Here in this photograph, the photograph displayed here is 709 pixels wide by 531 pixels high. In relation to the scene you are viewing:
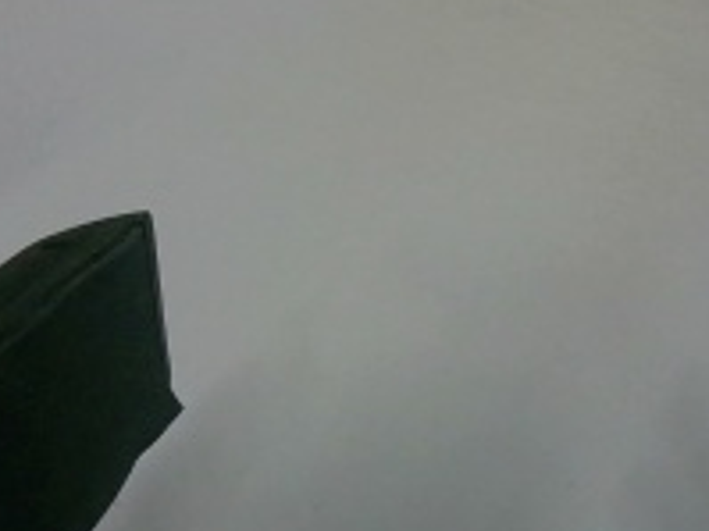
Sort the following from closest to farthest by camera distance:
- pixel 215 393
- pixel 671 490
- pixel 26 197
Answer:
pixel 671 490 < pixel 215 393 < pixel 26 197

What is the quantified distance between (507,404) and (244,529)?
2.32 inches

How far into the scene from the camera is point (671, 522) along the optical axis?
0.484ft

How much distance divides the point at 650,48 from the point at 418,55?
0.261 feet

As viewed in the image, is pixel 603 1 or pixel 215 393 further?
pixel 603 1

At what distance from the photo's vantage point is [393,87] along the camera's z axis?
0.804 ft

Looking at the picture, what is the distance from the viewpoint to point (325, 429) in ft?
0.555

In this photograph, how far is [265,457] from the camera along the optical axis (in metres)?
0.167

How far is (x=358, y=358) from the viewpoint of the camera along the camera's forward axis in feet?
0.591

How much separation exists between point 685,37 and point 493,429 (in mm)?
168

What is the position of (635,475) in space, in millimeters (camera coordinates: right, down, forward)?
(58, 43, 154)

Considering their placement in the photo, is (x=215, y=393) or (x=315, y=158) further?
(x=315, y=158)

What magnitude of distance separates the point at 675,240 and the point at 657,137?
0.042m

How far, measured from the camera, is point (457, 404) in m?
0.170

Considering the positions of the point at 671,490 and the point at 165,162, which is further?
the point at 165,162

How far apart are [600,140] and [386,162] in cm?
6.4

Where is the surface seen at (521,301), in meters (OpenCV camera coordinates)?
(0.041, 0.009, 0.186)

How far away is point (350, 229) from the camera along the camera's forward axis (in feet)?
0.677

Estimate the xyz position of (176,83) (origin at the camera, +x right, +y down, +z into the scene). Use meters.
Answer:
(-0.056, -0.059, 0.255)

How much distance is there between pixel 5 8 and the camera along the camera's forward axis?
29.3 centimetres

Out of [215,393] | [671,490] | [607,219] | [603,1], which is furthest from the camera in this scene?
[603,1]

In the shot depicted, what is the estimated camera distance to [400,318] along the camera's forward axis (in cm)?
18.6

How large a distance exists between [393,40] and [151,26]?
8.6 centimetres
